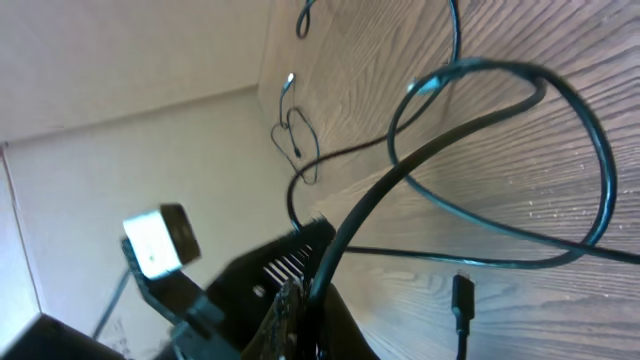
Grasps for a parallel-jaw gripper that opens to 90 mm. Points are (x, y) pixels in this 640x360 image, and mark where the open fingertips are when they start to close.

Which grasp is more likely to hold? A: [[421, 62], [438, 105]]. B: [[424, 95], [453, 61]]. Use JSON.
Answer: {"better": "A", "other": "too_narrow"}

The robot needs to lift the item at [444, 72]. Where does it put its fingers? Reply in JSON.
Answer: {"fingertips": [[424, 64], [439, 101]]}

